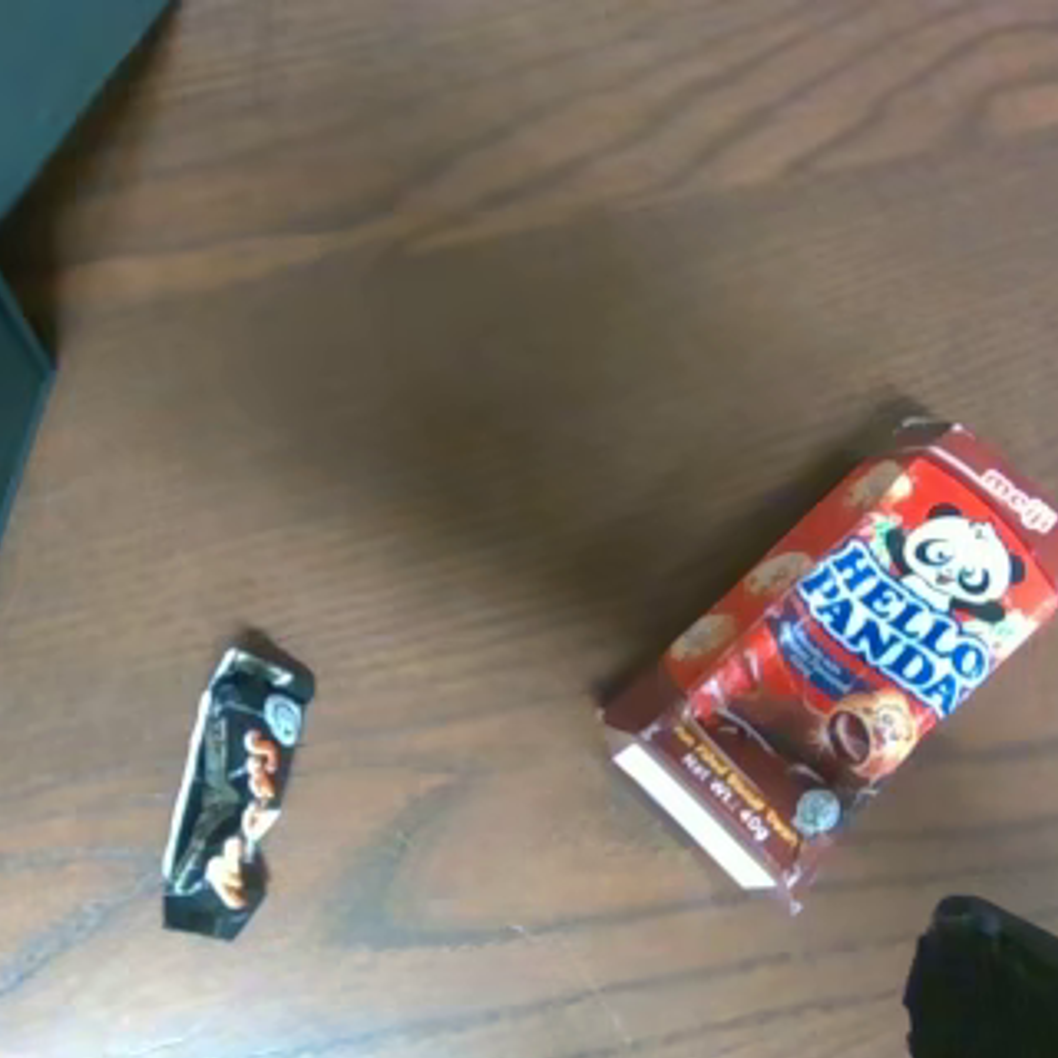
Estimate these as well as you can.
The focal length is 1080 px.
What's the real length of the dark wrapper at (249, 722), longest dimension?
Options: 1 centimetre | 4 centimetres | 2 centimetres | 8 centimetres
8 centimetres
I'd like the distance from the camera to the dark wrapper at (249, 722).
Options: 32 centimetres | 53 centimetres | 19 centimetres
32 centimetres
